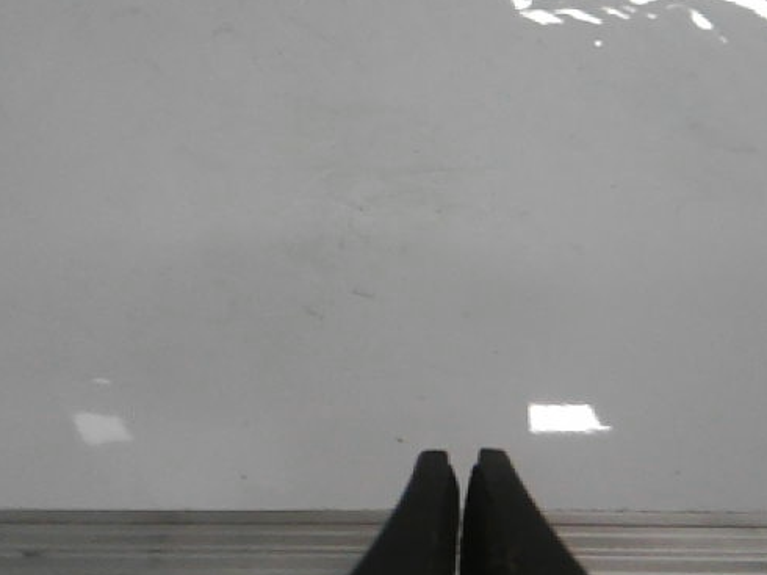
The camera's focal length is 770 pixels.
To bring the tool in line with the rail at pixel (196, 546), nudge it left.
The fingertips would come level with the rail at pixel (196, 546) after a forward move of 5 centimeters.
